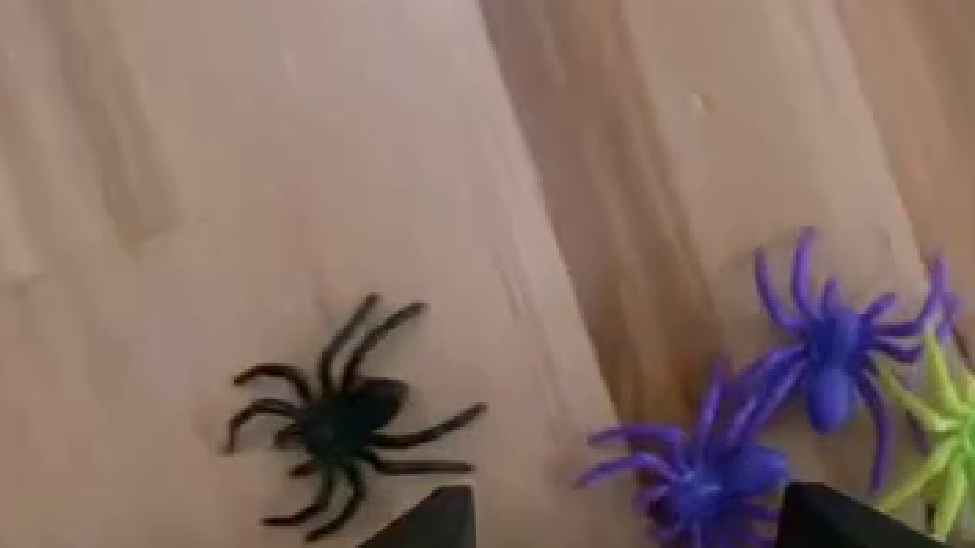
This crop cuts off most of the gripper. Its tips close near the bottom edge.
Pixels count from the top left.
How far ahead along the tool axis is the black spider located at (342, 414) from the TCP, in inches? 0.5 in
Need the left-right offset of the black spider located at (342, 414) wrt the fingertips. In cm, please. 3.9 cm left
